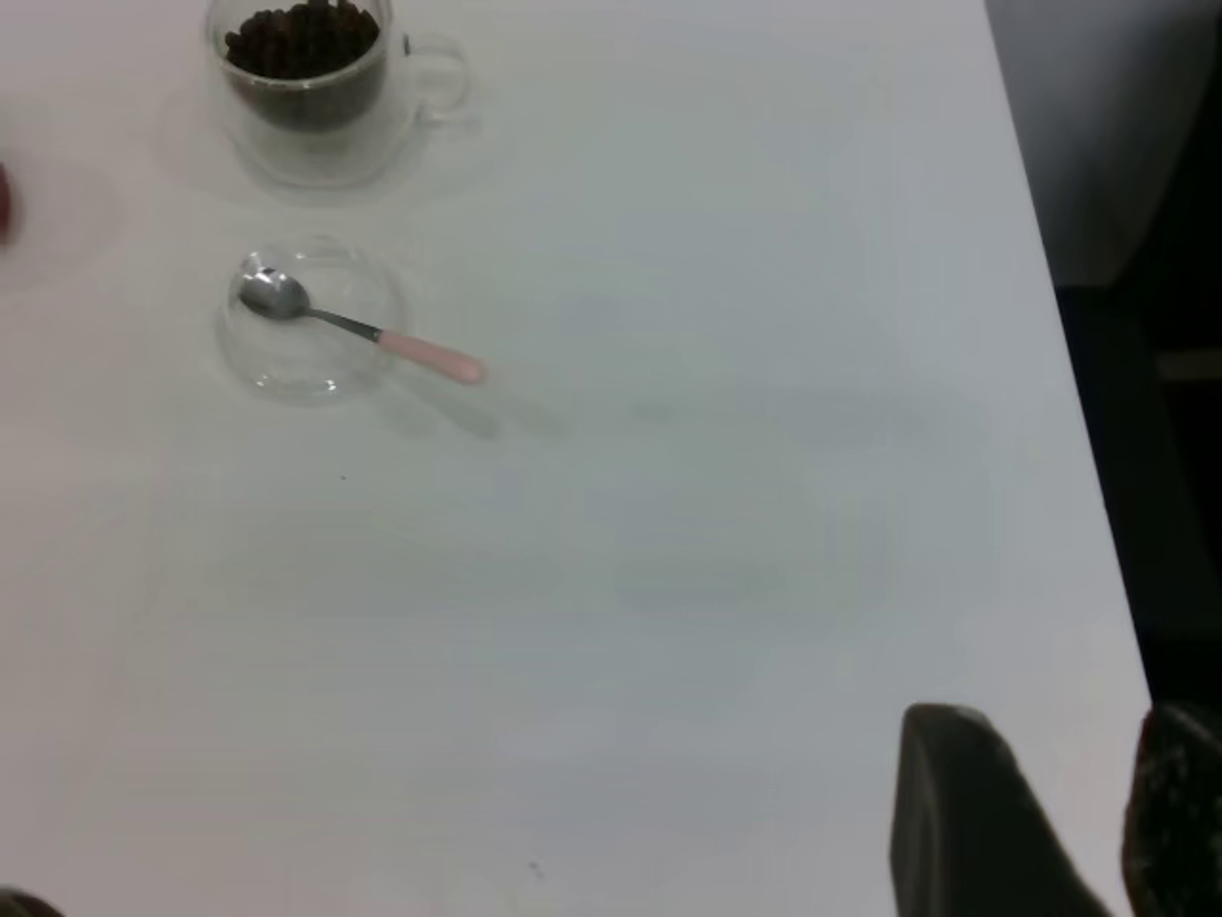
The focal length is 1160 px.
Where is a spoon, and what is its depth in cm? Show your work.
Pixel: (270, 291)
Edge pixels: (241, 280), (471, 383)
Size in the image = √((471 − 241)² + (383 − 280)²) = 252 px
Actual size ≈ 12.4 cm
Distance from the camera = focal length × actual size / size in the image = 1160 × 12.4 / 252 = 57.1 cm
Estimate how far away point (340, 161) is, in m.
0.59
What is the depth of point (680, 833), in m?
0.44
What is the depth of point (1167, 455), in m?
0.78
